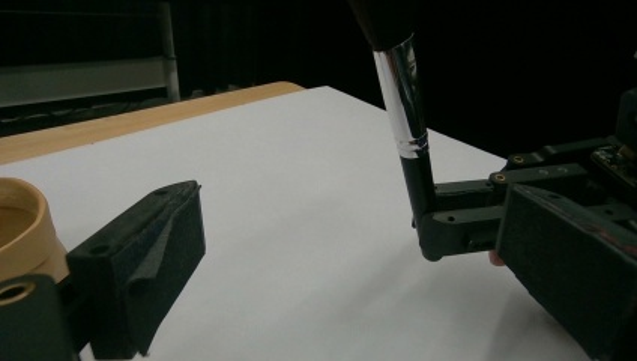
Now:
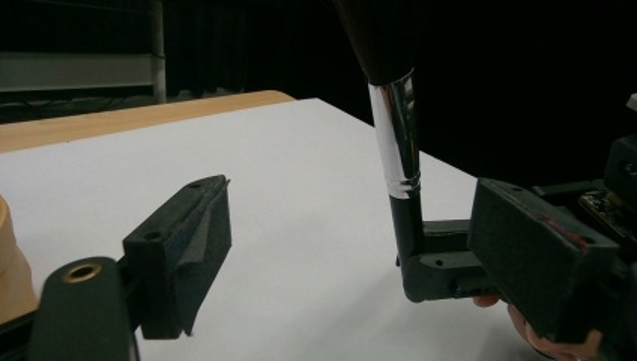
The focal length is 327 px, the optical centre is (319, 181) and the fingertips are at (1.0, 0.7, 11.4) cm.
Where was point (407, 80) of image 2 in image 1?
[409, 47]
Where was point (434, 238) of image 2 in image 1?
[447, 198]
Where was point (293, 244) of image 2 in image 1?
[308, 226]
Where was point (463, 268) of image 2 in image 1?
[474, 222]
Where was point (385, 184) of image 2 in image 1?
[396, 147]
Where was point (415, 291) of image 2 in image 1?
[429, 246]
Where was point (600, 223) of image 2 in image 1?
[612, 176]
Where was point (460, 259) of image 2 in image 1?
[472, 215]
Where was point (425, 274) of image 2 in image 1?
[439, 230]
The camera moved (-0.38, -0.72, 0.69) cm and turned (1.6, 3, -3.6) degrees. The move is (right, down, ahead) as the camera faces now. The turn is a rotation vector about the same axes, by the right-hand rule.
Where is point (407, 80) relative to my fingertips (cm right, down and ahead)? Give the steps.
Match in image 1: (409, 47)
Lens distortion: small
Without the rotation = (409, 47) rotated by (-1.6, -3, 3.6) degrees = (398, 64)
Disparity in y = 64 − 80 = -16 px
Pixels from centre = 64 − 181 = -117 px
Depth = (focal length × move down − pixels from centre × move ahead) / disparity = (327 × (-0.72) − (-117) × 0.69) / (-16) = (-235.44 − (-80.73)) / (-16) = -154.71 / (-16) = 9.7 cm
Right of the camera = (x − centre x) × depth / focal length = (407 − 319) × 9.7 / 327 = 2.6 cm
Down from the camera = (y − centre y) × depth / focal length = (80 − 181) × 9.7 / 327 = -3.0 cm
Offset = (right, down, depth) − fingertips = (2.6, -3.0, 9.7) − (1.0, 0.7, 11.4) = (1.6, -3.7, -1.7) cm
Would closing now pinch that exact spot? no
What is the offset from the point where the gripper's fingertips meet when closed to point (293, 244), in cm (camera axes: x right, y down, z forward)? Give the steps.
Match in image 1: (308, 226)
Lens distortion: small
Without the rotation = (308, 226) rotated by (-1.6, -3, 3.6) degrees = (288, 234)
Disparity in y = 234 − 244 = -10 px
Pixels from centre = 234 − 181 = 53 px
Depth = (focal length × move down − pixels from centre × move ahead) / disparity = (327 × (-0.72) − 53 × 0.69) / (-10) = (-235.44 − 36.57) / (-10) = -272.01 / (-10) = 27.2 cm
Right of the camera = (x − centre x) × depth / focal length = (293 − 319) × 27.2 / 327 = -2.2 cm
Down from the camera = (y − centre y) × depth / focal length = (244 − 181) × 27.2 / 327 = 5.2 cm
Offset = (right, down, depth) − fingertips = (-2.2, 5.2, 27.2) − (1.0, 0.7, 11.4) = (-3.2, 4.5, 15.8) cm
Would closing now pinch that exact spot? no
